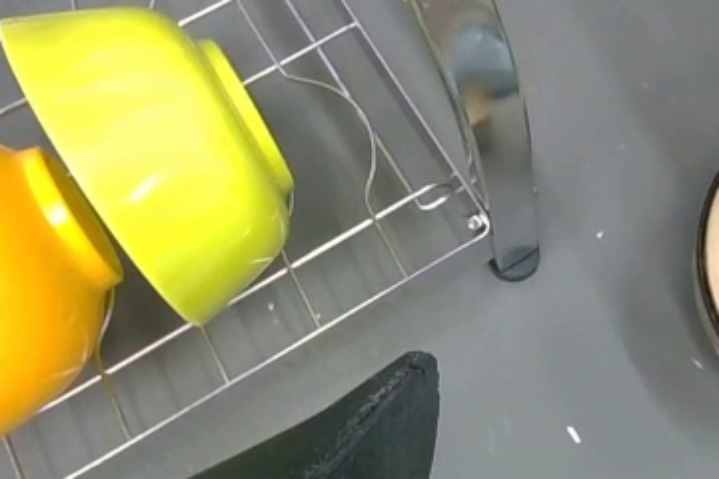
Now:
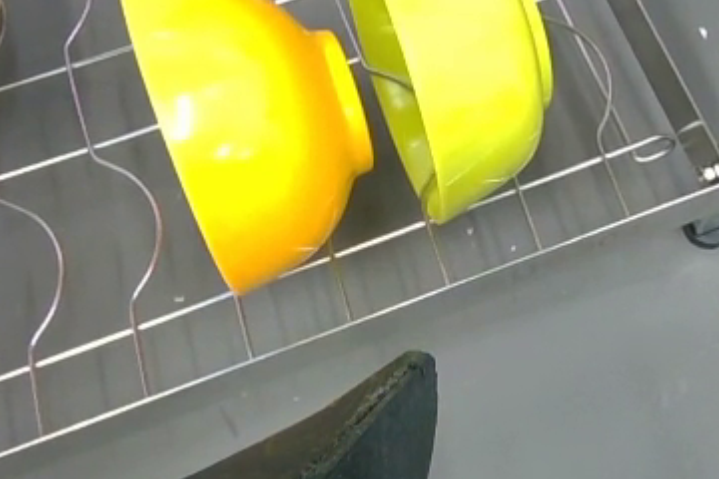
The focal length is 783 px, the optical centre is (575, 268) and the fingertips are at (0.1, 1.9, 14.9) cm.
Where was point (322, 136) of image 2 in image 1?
[30, 265]
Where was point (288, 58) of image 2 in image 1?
out of view
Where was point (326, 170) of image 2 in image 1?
[48, 297]
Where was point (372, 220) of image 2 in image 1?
[147, 323]
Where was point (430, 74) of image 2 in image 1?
[114, 200]
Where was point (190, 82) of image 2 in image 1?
out of view
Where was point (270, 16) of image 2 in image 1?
out of view
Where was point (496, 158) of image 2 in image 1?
[233, 255]
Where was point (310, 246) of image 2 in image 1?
[68, 370]
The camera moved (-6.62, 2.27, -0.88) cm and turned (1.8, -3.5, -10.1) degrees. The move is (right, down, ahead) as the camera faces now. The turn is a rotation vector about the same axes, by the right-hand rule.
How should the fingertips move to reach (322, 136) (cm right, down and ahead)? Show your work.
Same point in image 1: (30, 265)
Lens distortion: small
Corrected for the turn = (30, 265) rotated by (-1.8, 3.5, 10.1) degrees = (105, 202)
Disparity in x = 105 - 322 = -217 px
Pixels from centre = 105 - 575 = -470 px
Depth = (focal length · move right - pixels from centre · move ahead) / disparity = (783 · (-6.62) - (-470) · (-0.88)) / (-217) = (-5183.46 - 413.6) / (-217) = -5597.06 / (-217) = 25.8 cm
Right of the camera = (x - centre x) · depth / focal length = (322 - 575) · 25.8 / 783 = -8.3 cm
Down from the camera = (y - centre y) · depth / focal length = (136 - 268) · 25.8 / 783 = -4.3 cm
Offset = (right, down, depth) - fingertips = (-8.3, -4.3, 25.8) - (0.1, 1.9, 14.9) = (-8.4, -6.2, 10.9) cm
Between the fingers? no
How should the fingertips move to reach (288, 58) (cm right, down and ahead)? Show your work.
Same point in image 1: out of view, so can't triangulate
Depth ≈ 25.1 cm
Right of the camera = (x - centre x) · depth / focal length = (288 - 575) · 25.1 / 783 = -9.2 cm
Down from the camera = (y - centre y) · depth / focal length = (58 - 268) · 25.1 / 783 = -6.7 cm
Offset = (right, down, depth) - fingertips = (-9.2, -6.7, 25.1) - (0.1, 1.9, 14.9) = (-9.3, -8.6, 10.2) cm
Between the fingers? no
